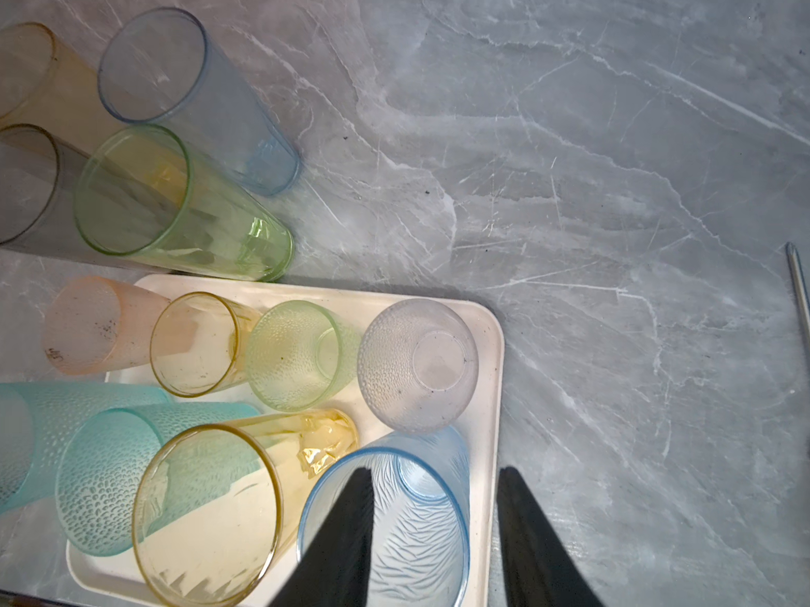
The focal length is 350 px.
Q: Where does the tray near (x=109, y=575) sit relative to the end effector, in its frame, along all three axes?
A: left 30.1cm, down 27.8cm and forward 11.5cm
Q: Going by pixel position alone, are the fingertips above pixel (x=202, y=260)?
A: no
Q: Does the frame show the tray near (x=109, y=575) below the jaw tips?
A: yes
